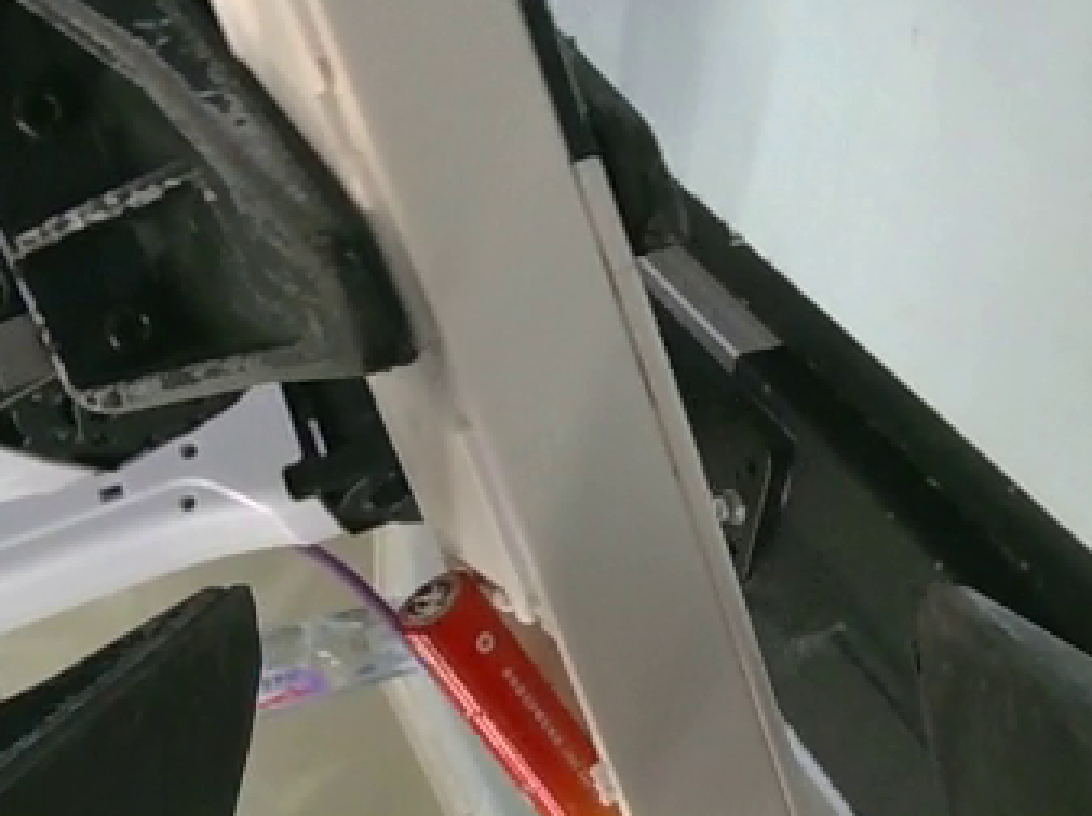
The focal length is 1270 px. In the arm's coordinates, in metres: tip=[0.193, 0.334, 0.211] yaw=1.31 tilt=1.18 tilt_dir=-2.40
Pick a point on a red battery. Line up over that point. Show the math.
Red battery: at (458, 629)
Spot straight below the gripper: (587, 601)
Offset right in the image ≈ 0.004 m
Offset up in the image ≈ 0.002 m
Image right, in the arm's axes = (cos(yaw), sin(yaw)) = (cos(1.31), sin(1.31)) = (0.258, 0.966)
Image up, in the arm's axes = (-sin(yaw), cos(yaw)) = (-0.966, 0.258)
Move = offset right × image right + offset up × image up = 0.004 × (0.258, 0.966) + 0.002 × (-0.966, 0.258) = (-0.001, 0.004) m
New position = tip + move = (0.193, 0.334) + (-0.001, 0.004) = (0.192, 0.338) m
Length of the move = √((-0.001)² + 0.004²) = 0.004 m
Lined up before the move (within 0.02 m)? 0.004 < 0.02, so yes
